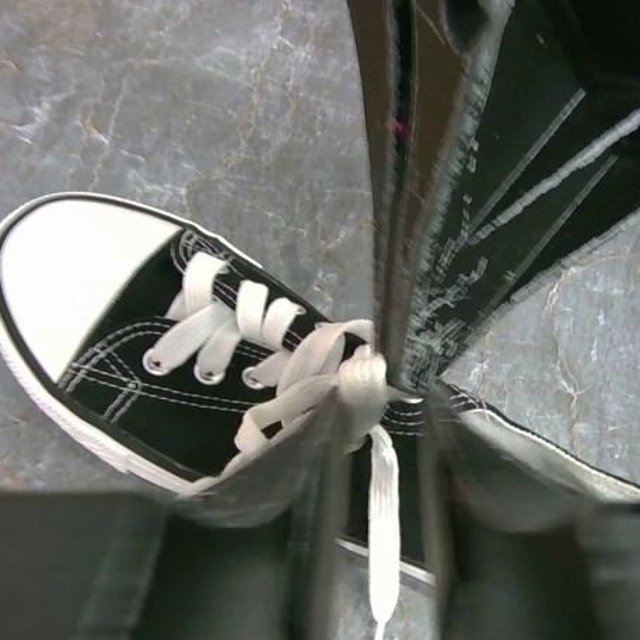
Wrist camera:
So if I just push forward from here, do I pass within 30 millimeters of the shoe at (153, 339)?
Nope
Still short of the shoe at (153, 339) after the jaws advance 70 millimeters straight ahead?
Nope
